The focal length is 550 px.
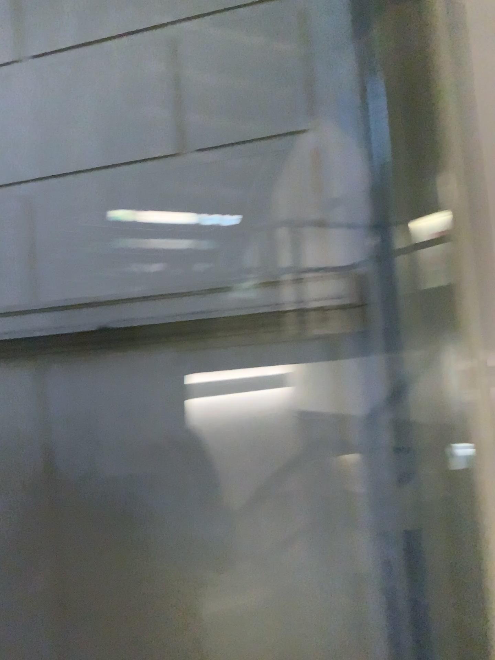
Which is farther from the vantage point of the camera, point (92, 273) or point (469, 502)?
point (92, 273)

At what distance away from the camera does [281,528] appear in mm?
1520

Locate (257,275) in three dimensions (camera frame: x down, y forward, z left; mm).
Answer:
(-134, 1565, -33)

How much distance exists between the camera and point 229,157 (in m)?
1.60

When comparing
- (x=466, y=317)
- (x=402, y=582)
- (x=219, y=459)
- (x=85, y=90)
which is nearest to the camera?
(x=466, y=317)

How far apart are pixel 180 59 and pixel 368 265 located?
85cm

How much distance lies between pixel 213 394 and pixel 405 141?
84 cm

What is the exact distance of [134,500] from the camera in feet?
5.32

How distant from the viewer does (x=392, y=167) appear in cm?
139

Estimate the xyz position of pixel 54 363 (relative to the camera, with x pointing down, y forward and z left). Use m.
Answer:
(0.12, 1.68, 0.59)

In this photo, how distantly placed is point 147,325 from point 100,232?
33cm

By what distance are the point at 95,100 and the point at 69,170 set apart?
0.75 feet

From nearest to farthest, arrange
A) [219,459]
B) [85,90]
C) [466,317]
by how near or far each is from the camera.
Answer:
[466,317]
[219,459]
[85,90]

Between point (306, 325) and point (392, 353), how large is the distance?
245 millimetres

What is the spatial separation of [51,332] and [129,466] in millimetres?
454

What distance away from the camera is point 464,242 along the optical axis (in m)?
0.73

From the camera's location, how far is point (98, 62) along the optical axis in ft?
5.63

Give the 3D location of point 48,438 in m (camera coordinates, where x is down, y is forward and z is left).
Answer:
(0.35, 1.68, 0.60)

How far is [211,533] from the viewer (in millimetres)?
1558

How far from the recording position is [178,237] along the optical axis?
5.33 ft

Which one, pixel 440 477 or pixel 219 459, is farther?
pixel 219 459

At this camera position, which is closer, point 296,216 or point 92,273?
point 296,216

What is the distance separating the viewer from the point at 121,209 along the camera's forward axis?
166 centimetres
